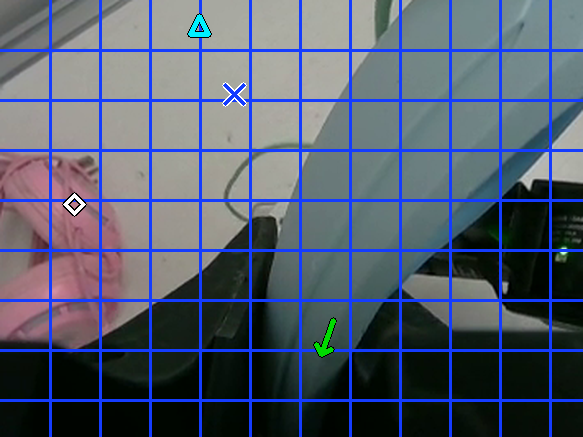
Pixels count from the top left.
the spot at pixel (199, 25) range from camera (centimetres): 63.6
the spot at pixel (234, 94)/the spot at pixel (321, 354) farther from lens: spot at pixel (234, 94)
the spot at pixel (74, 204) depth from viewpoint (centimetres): 50.7
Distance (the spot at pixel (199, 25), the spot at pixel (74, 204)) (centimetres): 23.6
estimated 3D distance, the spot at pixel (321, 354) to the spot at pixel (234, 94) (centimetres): 55.4
